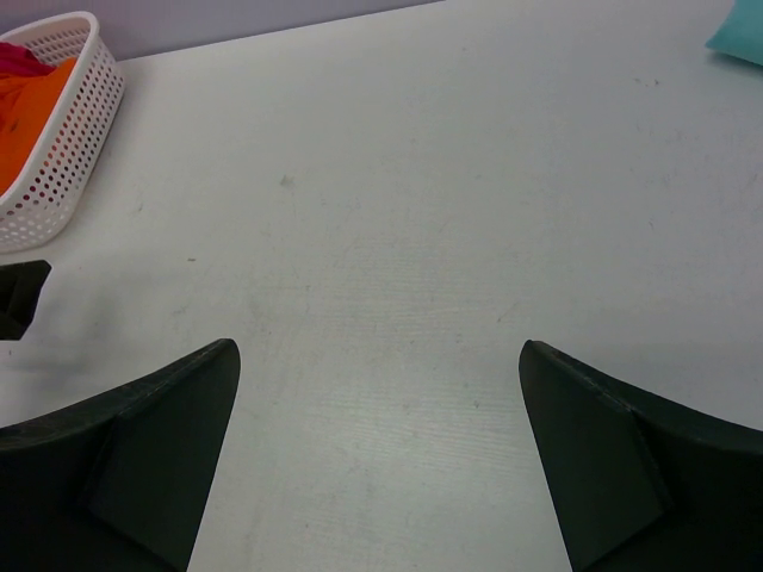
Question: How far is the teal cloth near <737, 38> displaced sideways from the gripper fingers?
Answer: Right 0.30 m

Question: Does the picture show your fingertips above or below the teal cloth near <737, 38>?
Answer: Below

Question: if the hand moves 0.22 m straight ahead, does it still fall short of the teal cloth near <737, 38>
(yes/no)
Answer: Yes

